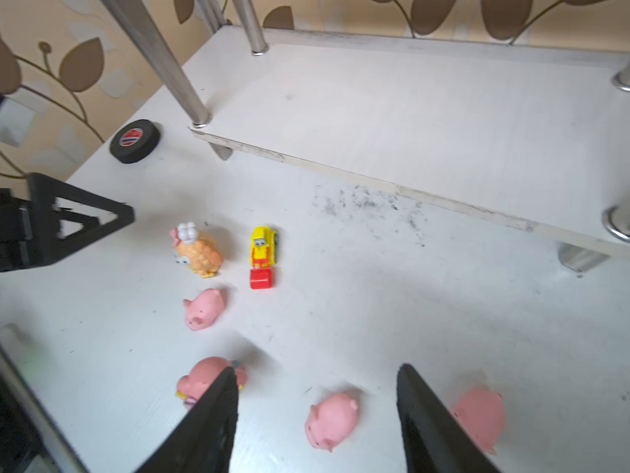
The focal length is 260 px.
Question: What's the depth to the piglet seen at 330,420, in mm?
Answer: Approximately 226mm.

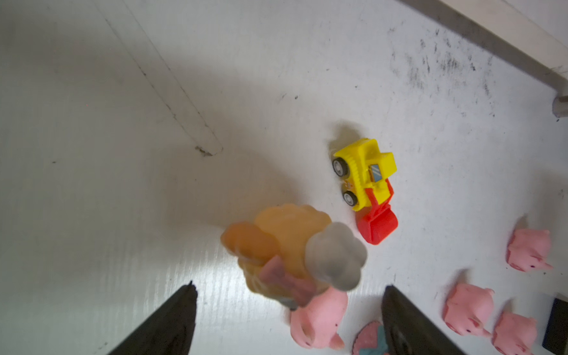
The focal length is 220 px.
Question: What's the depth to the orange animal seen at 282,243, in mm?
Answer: Approximately 88mm.

